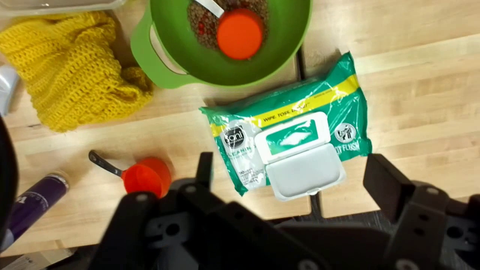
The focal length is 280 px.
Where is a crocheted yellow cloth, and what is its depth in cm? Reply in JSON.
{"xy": [84, 92], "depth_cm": 36.9}
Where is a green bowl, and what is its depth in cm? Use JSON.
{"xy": [210, 68], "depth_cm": 38.8}
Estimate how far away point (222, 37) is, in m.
0.36
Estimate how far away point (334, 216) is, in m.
0.53
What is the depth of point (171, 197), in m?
0.12
